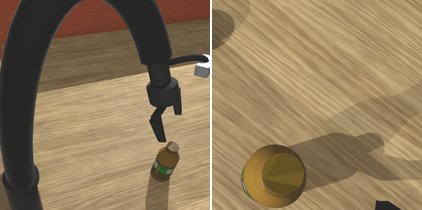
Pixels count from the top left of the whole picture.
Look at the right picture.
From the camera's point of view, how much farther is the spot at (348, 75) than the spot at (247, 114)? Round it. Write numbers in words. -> Five centimetres.
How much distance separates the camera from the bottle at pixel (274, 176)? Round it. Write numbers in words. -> Twenty centimetres.
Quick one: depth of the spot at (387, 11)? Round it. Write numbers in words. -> Forty-three centimetres.
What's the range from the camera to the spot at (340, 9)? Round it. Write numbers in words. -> Forty-one centimetres.
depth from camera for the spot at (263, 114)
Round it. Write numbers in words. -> Thirty-four centimetres.
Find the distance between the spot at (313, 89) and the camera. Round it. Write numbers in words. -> Thirty-seven centimetres.
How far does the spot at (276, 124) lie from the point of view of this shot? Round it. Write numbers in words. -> Thirty-four centimetres.
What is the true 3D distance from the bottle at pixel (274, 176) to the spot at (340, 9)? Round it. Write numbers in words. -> Twenty-nine centimetres.
